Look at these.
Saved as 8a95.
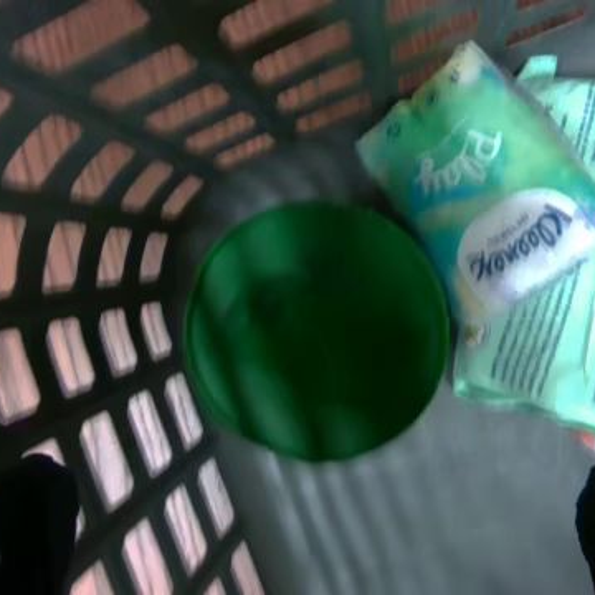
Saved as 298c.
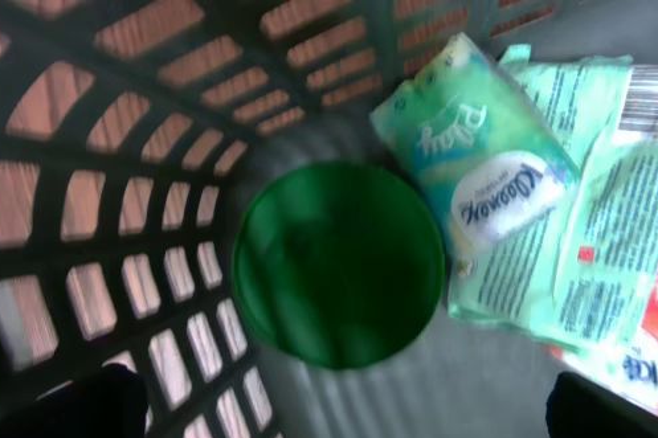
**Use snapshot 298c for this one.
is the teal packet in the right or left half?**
Right.

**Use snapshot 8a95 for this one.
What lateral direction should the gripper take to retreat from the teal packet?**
Left.

